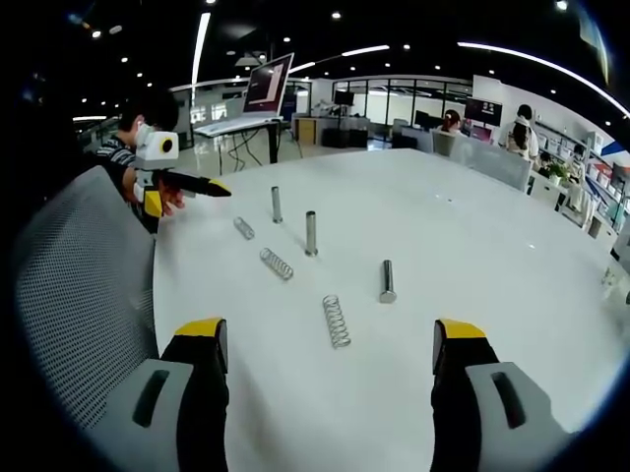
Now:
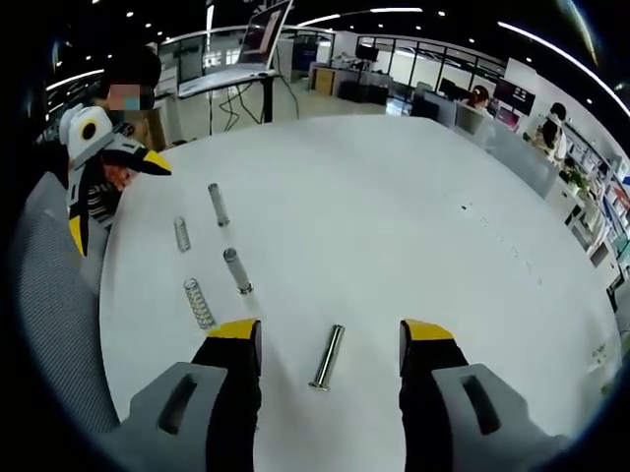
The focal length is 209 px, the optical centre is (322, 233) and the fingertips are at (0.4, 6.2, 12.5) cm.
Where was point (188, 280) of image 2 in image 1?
[263, 250]
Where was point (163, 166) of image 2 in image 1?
[225, 188]
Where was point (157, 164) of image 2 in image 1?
[220, 186]
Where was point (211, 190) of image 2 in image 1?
[273, 191]
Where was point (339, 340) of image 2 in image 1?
[390, 271]
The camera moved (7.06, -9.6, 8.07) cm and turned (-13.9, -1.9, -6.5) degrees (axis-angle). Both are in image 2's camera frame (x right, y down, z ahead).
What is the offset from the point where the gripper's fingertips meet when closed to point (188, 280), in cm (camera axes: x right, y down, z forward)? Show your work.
Same point in image 1: (263, 250)
Lens distortion: too large to triangulate
Depth by eye ≈ 18.5 cm
Right of the camera ≈ -14.3 cm
Down from the camera ≈ 5.1 cm
Offset = (right, down, depth) − fingertips = (-14.3, 5.1, 18.5) − (0.4, 6.2, 12.5) = (-14.7, -1.1, 6.0) cm
Between the fingers? no
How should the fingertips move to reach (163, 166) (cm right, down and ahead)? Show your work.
Same point in image 1: (225, 188)
Lens distortion: too large to triangulate
Depth by eye ≈ 19.3 cm
Right of the camera ≈ -19.6 cm
Down from the camera ≈ -8.2 cm
Offset = (right, down, depth) − fingertips = (-19.6, -8.2, 19.3) − (0.4, 6.2, 12.5) = (-20.0, -14.4, 6.8) cm
Between the fingers? no
